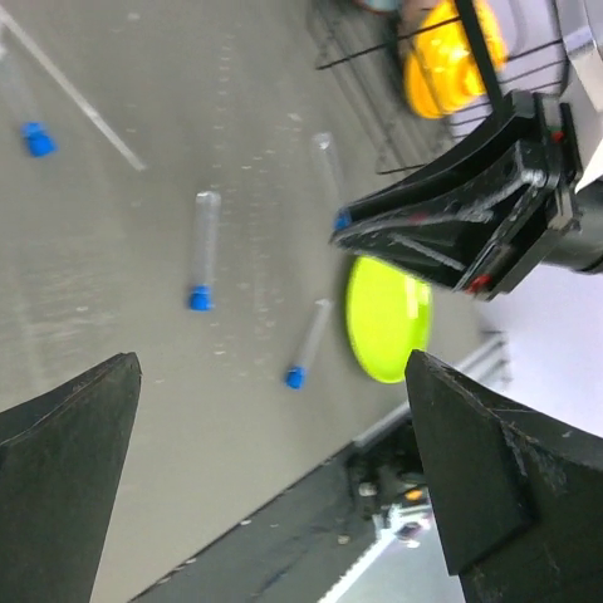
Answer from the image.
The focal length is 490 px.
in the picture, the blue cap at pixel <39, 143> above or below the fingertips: above
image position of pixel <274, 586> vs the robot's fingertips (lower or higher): lower
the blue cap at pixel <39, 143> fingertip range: 21 cm
